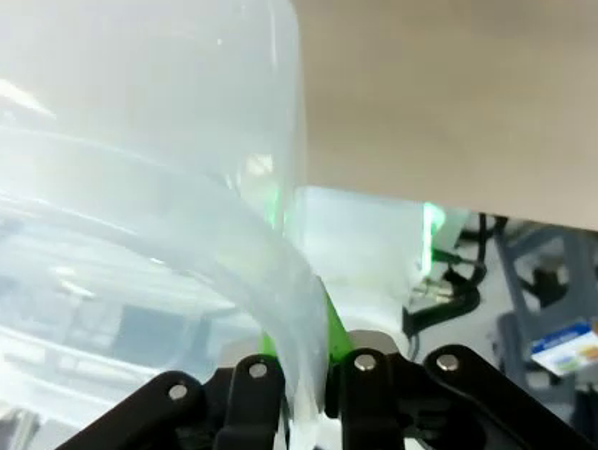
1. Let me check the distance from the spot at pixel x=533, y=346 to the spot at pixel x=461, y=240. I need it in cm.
101.9 cm
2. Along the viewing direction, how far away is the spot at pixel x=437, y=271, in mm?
526 mm
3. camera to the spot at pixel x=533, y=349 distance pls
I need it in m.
1.380 m
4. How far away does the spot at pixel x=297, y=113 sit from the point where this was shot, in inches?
11.3 in
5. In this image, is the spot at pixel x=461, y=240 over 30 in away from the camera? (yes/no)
no
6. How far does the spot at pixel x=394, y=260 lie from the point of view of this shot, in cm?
43.7 cm
